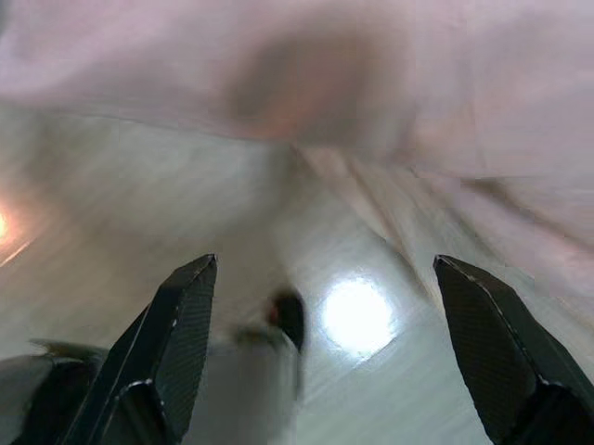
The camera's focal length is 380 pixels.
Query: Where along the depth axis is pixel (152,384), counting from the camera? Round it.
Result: That's 3 in.
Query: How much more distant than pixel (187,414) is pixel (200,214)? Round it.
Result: That's about 23 in.
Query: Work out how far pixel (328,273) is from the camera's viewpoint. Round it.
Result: The camera is 24 in from pixel (328,273).
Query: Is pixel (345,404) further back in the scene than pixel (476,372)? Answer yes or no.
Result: Yes.
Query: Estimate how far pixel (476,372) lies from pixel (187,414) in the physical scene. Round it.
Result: Close to 3 in.
